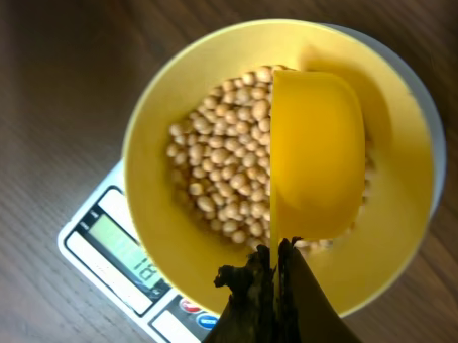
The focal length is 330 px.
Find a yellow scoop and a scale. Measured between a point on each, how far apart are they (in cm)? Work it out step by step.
Yellow scoop: at (316, 120), depth ≈ 9.9 cm
Scale: at (99, 245), depth ≈ 19.7 cm
Difference across the image ≈ 13.2 cm
Depth difference = 19.7 − 9.9 = 9.8 cm
Distance = √(difference across the image² + depth difference²) = √(13.2² + 9.8²) = 16.4 cm
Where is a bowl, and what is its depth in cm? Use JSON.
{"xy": [361, 265], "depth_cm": 14.2}
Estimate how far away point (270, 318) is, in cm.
6.4
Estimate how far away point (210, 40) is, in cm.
12.1
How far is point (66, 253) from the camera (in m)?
0.20
